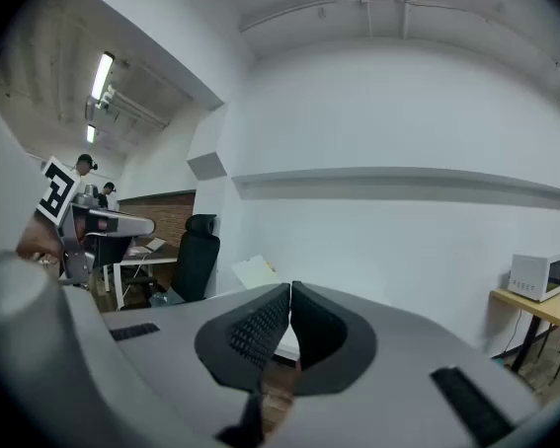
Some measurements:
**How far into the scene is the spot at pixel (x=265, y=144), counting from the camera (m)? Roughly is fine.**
1.02m

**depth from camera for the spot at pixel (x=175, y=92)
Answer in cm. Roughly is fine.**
187cm

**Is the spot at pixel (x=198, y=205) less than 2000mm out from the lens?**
yes

